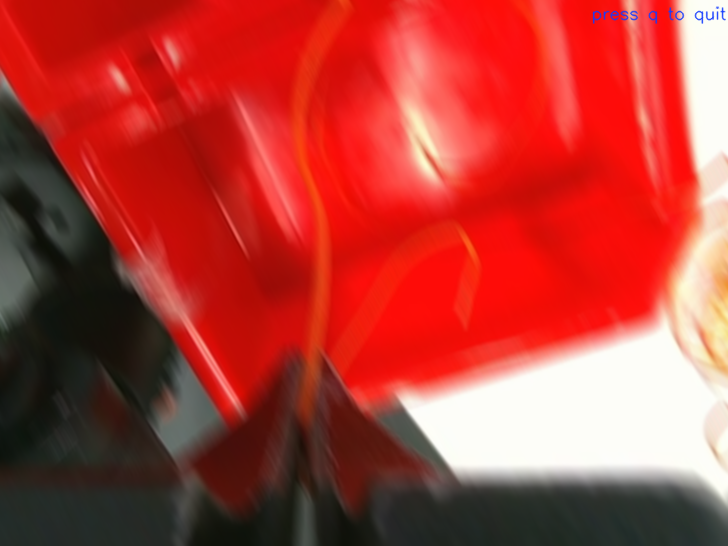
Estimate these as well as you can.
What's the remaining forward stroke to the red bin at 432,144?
11 centimeters
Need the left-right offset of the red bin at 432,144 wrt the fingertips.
Right: 5 centimeters
